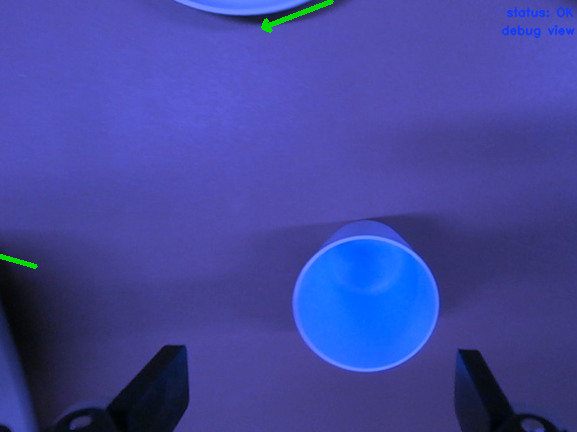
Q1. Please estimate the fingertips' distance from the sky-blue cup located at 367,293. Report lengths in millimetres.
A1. 162 millimetres

